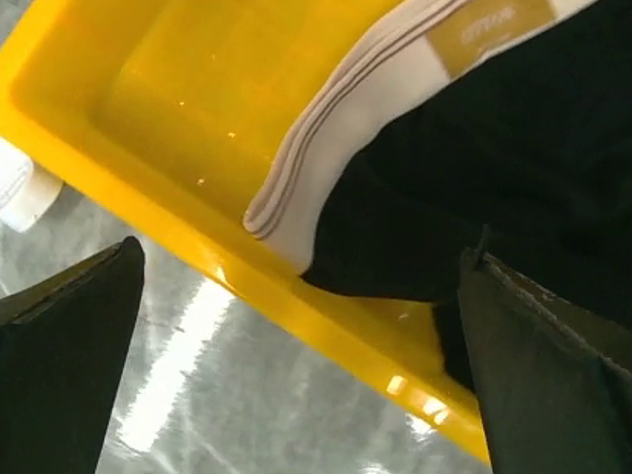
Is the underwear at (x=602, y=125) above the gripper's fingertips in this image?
Yes.
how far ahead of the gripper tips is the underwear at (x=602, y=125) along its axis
It's 0.109 m.
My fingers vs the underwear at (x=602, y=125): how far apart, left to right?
Close to 0.127 m to the right.
